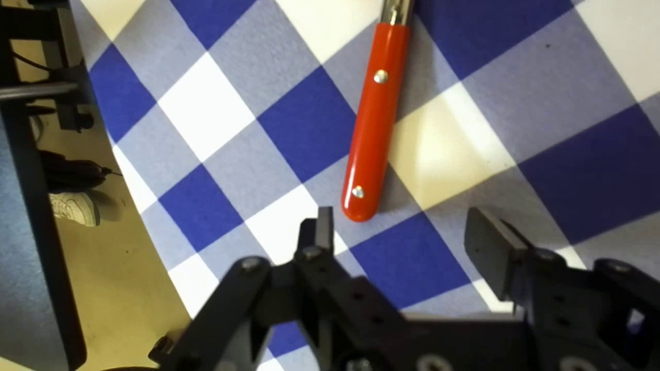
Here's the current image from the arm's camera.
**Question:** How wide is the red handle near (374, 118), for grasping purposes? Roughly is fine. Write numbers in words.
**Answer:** Sixteen millimetres.

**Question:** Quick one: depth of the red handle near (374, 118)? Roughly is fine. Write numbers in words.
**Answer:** One hundred fifty-nine millimetres.

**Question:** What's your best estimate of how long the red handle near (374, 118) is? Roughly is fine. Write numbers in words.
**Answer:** Eighty-five millimetres.

